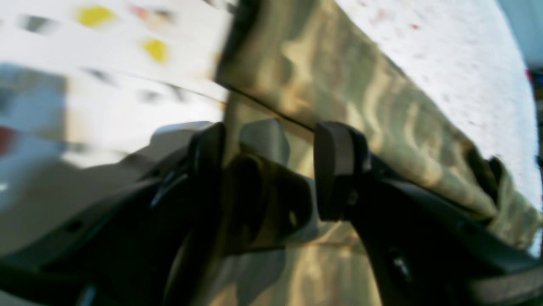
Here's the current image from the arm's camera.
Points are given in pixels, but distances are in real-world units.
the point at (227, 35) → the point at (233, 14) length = 1.4 cm
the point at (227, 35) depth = 11.8 cm
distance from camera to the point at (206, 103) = 11.2 cm
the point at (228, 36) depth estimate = 11.8 cm
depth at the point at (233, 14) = 12.2 cm
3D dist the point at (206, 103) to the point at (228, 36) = 3.7 cm
